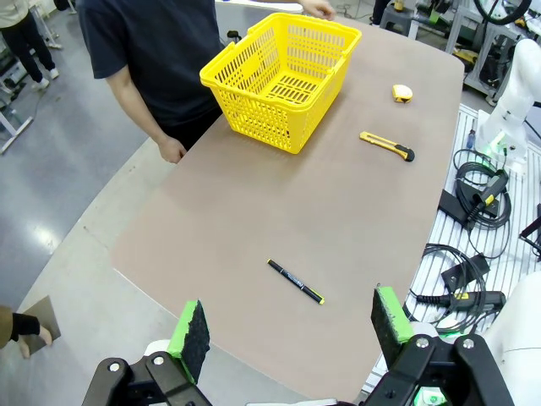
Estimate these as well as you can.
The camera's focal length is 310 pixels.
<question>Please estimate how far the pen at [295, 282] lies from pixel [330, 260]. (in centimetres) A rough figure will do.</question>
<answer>roughly 8 cm</answer>
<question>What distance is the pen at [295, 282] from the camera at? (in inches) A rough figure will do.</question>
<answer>It's roughly 22 in from the lens.</answer>
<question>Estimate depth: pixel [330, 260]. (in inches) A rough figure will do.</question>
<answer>The camera is 23 in from pixel [330, 260].</answer>
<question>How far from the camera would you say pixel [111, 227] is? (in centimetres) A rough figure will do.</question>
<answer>166 cm from the camera.</answer>
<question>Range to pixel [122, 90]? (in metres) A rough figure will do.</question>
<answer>Close to 0.74 m.</answer>
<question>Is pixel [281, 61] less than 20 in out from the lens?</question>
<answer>Nope.</answer>
